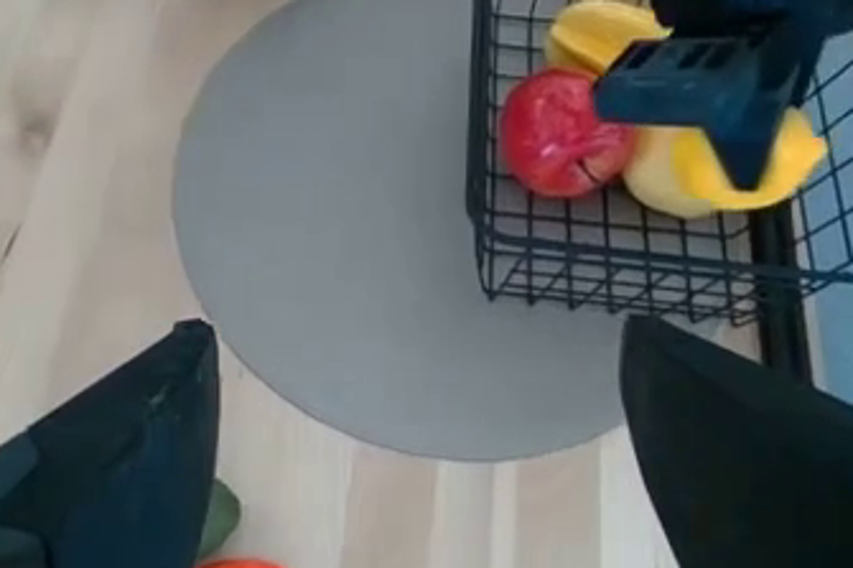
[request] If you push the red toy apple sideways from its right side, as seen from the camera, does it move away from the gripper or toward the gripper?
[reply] Toward the gripper
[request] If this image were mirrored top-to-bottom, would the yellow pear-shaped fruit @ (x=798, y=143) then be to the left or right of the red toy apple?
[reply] Right
